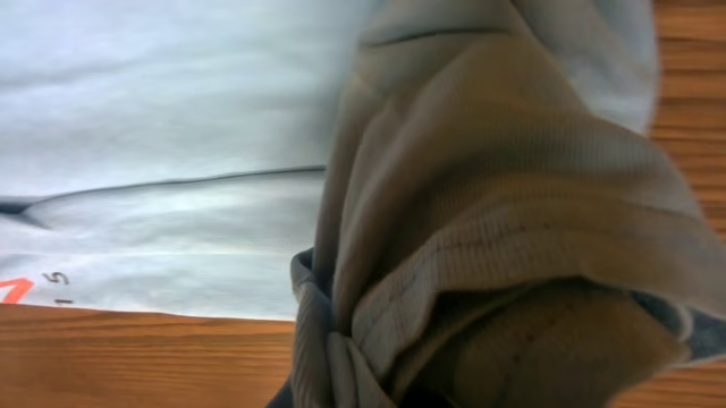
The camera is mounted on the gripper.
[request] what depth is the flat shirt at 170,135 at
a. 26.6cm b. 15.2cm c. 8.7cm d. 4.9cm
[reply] b
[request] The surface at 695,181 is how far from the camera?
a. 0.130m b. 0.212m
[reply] a
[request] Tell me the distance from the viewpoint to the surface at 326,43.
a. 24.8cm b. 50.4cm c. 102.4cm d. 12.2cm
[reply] d
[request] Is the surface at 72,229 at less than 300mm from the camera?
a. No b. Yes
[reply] b
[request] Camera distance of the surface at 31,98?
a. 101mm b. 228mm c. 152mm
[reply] c
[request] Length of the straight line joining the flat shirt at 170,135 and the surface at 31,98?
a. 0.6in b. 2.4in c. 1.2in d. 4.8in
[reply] b
